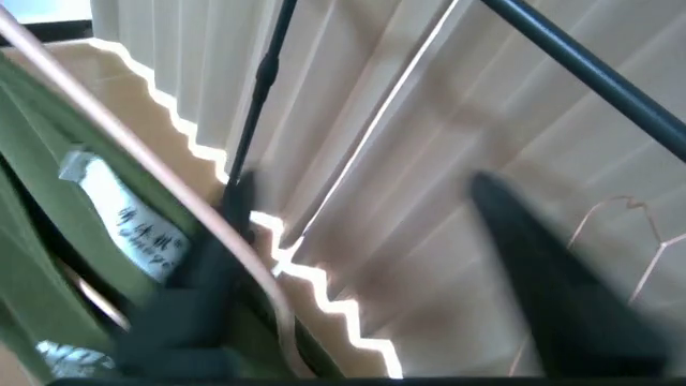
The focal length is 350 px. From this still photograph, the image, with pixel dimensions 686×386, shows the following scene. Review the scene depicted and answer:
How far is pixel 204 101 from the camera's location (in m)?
1.201

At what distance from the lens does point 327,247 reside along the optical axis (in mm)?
1138

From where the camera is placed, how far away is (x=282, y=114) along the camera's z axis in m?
0.936

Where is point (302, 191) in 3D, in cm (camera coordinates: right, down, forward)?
(-12.0, -1.5, 107.5)

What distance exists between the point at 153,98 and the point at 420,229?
1.287 m

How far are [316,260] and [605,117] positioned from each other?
902 millimetres

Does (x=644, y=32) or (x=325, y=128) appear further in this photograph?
(x=325, y=128)

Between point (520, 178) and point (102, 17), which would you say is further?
point (102, 17)

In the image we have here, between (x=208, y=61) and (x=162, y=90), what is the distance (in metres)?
0.469

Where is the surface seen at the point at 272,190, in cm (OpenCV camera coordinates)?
(-22.9, -2.0, 116.0)

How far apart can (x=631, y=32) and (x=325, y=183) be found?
71.2 centimetres

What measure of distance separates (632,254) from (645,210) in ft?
0.284

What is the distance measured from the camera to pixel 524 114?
0.594 meters

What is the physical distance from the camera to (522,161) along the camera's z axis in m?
0.635

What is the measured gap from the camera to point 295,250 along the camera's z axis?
1256 millimetres

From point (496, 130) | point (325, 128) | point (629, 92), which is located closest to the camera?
point (629, 92)

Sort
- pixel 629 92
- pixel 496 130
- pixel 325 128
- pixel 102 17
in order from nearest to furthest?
pixel 629 92, pixel 496 130, pixel 325 128, pixel 102 17

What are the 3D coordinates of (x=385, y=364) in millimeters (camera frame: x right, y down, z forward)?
(150, 578, 1196)

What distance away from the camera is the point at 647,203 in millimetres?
539

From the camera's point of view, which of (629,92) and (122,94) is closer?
(629,92)

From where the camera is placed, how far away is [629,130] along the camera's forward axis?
51.1 centimetres

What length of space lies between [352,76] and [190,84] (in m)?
0.759

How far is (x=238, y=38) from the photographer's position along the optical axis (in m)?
0.952
